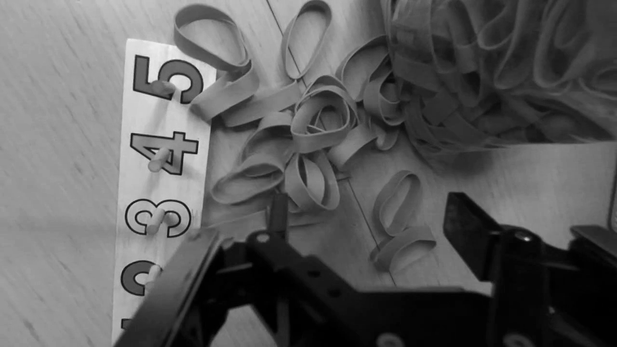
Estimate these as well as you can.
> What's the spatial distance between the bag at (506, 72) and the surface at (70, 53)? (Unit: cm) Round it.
24 centimeters
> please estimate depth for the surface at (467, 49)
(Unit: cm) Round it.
That's 16 centimeters.
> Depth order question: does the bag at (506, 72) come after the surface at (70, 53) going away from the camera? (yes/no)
no
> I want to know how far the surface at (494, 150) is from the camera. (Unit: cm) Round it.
The depth is 29 centimeters.
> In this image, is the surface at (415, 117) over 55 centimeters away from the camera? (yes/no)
no
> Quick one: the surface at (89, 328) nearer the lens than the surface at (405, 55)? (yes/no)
no
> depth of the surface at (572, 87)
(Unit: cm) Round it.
14 centimeters or so.
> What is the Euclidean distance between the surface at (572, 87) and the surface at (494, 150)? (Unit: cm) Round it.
That's roughly 16 centimeters.
